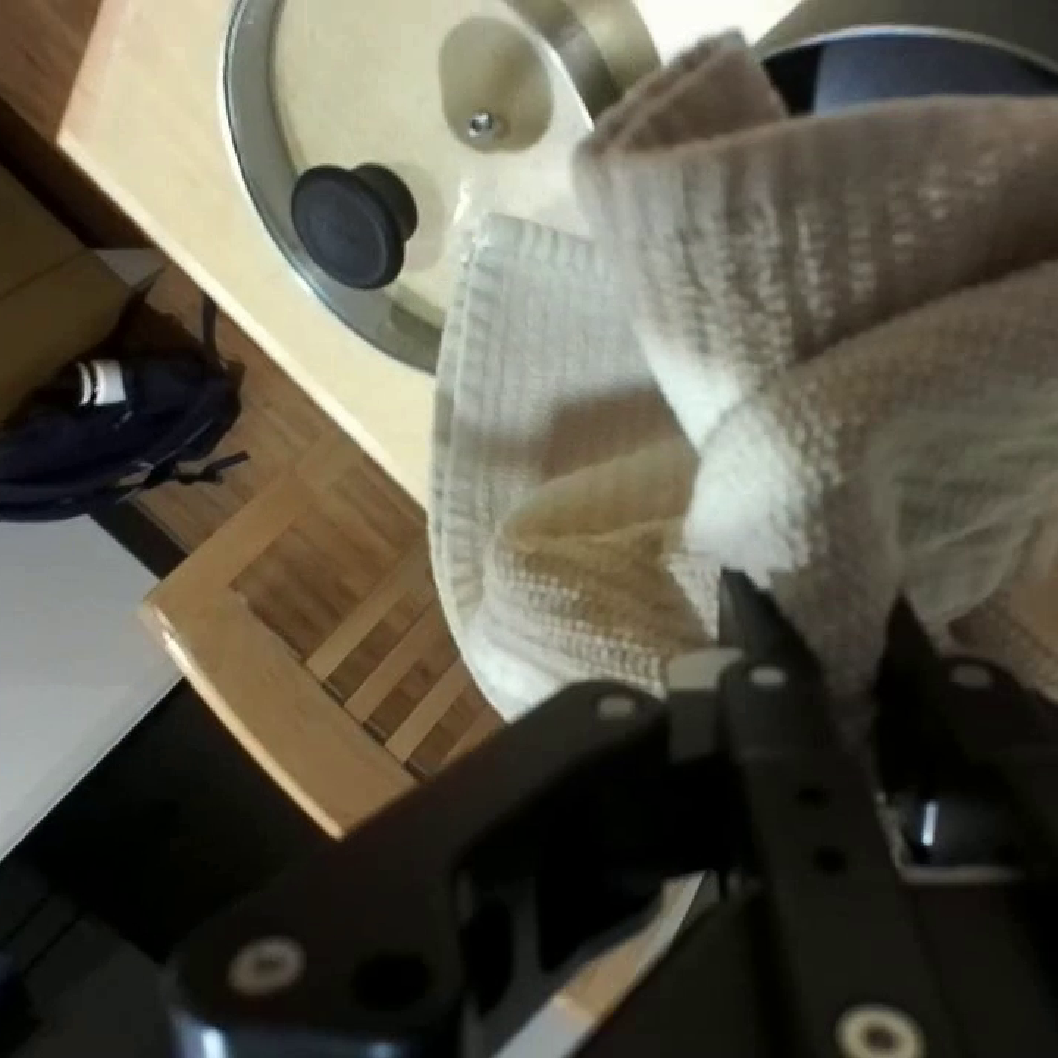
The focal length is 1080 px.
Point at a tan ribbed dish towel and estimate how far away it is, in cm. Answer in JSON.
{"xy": [805, 387], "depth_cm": 14.3}
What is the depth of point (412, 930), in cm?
8.8
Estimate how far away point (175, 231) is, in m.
0.60
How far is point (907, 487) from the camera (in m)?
0.15
